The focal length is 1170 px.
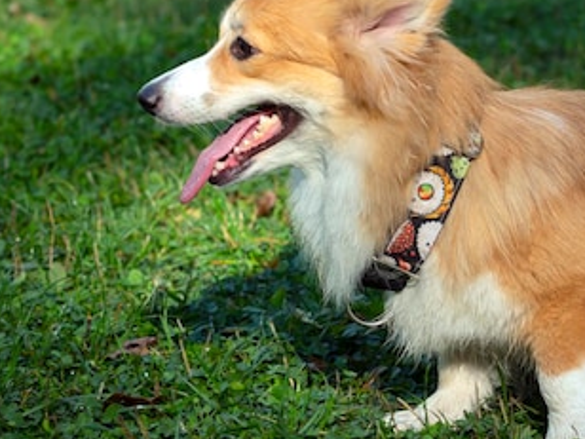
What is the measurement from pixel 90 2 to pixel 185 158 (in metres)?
3.08

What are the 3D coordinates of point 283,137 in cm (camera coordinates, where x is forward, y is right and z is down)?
(335, -2, -23)

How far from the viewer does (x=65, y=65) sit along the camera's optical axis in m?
6.70

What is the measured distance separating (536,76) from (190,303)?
2.67m

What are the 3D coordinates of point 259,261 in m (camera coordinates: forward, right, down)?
(4.60, -0.13, 0.16)

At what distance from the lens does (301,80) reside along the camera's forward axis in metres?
3.25

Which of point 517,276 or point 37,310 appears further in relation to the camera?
point 37,310

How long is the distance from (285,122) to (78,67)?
3.54m

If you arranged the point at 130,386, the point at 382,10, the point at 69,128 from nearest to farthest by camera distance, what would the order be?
the point at 382,10
the point at 130,386
the point at 69,128

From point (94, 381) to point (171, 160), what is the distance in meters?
1.89

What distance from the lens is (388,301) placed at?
3424mm

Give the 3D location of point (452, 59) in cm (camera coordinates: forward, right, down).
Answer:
(328, 46, -45)

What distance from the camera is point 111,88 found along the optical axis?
6.31 metres

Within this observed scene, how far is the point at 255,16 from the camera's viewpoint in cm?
335

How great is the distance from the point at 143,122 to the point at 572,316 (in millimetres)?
3171

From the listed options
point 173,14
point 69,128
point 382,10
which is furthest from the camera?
point 173,14

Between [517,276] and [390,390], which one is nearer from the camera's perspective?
[517,276]

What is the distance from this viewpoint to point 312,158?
3373 mm

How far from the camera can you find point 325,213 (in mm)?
3391

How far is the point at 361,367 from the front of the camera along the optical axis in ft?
13.1

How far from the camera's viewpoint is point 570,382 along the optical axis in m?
3.23

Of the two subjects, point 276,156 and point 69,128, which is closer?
point 276,156

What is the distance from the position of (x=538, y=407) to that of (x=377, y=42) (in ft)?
4.24
